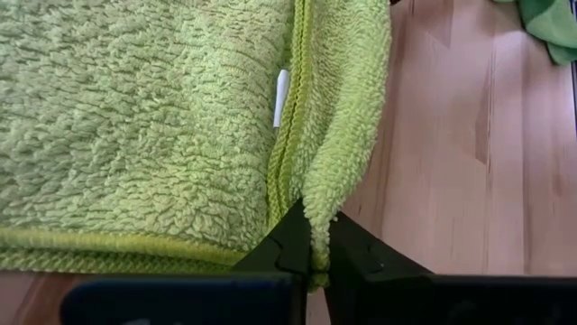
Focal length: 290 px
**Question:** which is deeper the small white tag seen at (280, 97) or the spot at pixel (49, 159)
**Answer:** The small white tag seen at (280, 97) is farther.

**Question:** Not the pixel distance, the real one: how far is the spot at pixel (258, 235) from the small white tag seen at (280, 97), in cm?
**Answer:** Straight line: 5.4 centimeters.

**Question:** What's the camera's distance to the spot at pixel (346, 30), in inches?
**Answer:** 5.1 inches.

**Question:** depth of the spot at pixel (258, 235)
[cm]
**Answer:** Somewhere near 10.4 centimeters.

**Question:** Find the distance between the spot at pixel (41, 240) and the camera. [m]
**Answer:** Close to 0.080 meters.

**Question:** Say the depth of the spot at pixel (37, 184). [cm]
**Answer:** Looks like 8.2 centimeters.

